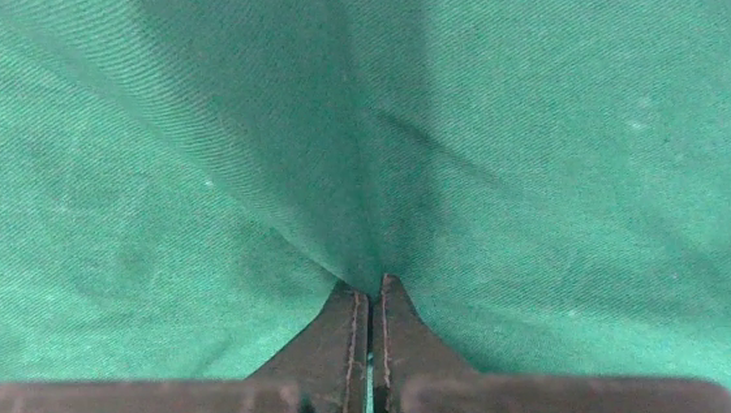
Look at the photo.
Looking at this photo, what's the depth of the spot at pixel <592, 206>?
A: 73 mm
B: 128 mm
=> B: 128 mm
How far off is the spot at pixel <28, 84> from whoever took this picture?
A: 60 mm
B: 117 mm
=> B: 117 mm
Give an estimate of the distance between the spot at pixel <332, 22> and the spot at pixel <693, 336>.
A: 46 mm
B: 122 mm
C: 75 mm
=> B: 122 mm
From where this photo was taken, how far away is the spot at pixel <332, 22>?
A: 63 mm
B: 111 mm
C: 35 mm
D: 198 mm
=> B: 111 mm
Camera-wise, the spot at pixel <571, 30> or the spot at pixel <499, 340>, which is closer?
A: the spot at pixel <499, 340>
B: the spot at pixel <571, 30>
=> B: the spot at pixel <571, 30>
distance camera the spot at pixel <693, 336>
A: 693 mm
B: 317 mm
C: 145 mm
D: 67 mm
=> C: 145 mm
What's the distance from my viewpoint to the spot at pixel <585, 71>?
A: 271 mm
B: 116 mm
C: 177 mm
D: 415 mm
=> B: 116 mm
